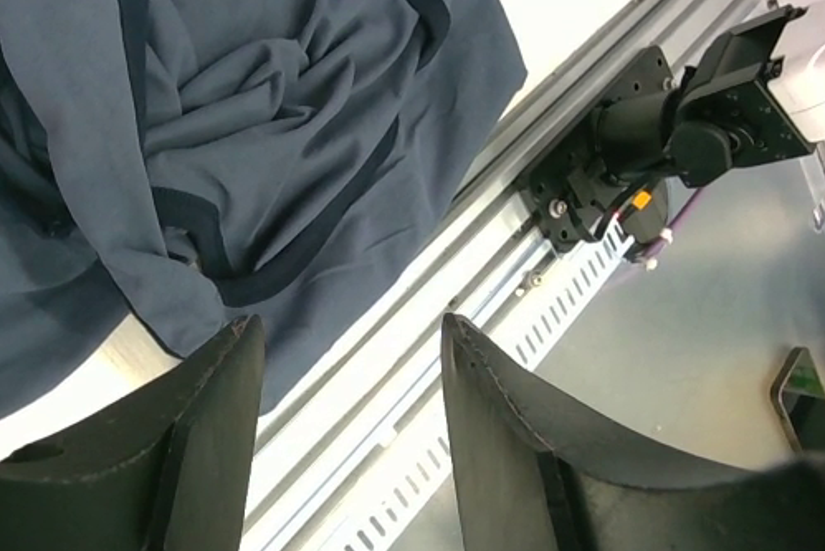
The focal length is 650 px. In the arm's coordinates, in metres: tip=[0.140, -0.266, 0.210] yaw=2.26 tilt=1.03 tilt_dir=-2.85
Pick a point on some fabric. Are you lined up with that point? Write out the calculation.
Fabric: pixel (192, 88)
Going straight down, the gripper lands at: (179, 304)
Gap right in the picture ≈ 0.008 m
Gap up in the picture ≈ 0.092 m
Picture right, in the arm's axes = (cos(yaw), sin(yaw)) = (cos(2.26), sin(2.26)) = (-0.636, 0.772)
Picture up, in the arm's axes = (-sin(yaw), cos(yaw)) = (-0.772, -0.636)
Move = gap right * picture right + gap up * picture up = 0.008 * (-0.636, 0.772) + 0.092 * (-0.772, -0.636) = (-0.076, -0.052) m
Target = tip + move = (0.140, -0.266) + (-0.076, -0.052) = (0.064, -0.318) m
Length of the move = sqrt((-0.076)^2 + (-0.052)^2) = 0.092 m
Lined up (within 0.02 m)? 0.092 >= 0.02, so no
